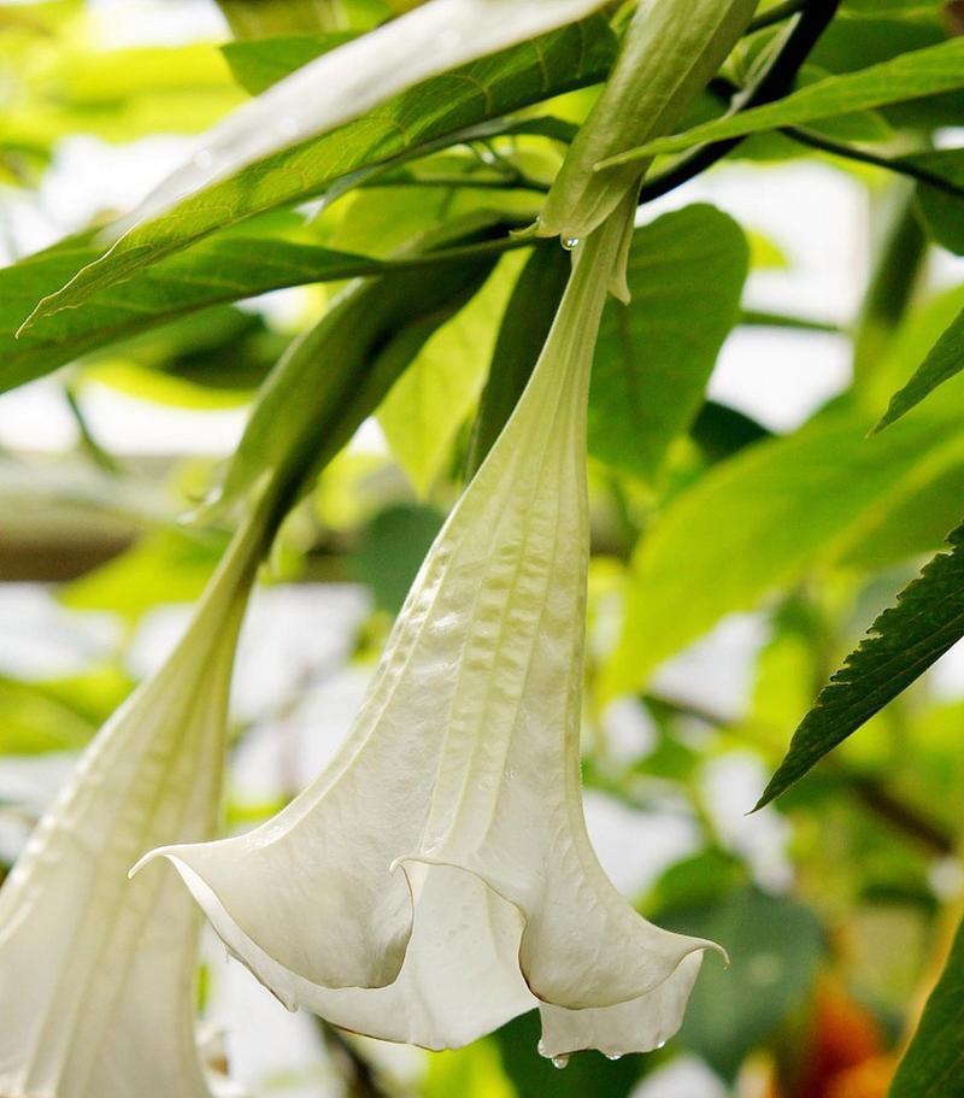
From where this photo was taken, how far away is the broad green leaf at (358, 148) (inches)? 20.5 inches
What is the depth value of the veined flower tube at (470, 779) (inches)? 19.5 inches
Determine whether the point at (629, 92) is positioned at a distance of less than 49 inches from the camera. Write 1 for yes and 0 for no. 1
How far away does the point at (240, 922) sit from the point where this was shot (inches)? 18.6 inches
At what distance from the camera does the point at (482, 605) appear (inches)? 20.3 inches
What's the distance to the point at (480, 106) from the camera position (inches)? 21.3 inches
